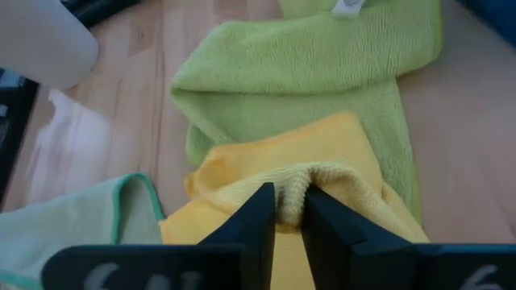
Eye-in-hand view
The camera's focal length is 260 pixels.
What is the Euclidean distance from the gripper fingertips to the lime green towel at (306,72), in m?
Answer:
roughly 0.129m
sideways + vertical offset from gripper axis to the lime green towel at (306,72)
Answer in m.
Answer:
0.026m right / 0.041m up
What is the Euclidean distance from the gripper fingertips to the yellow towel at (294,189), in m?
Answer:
roughly 0.018m
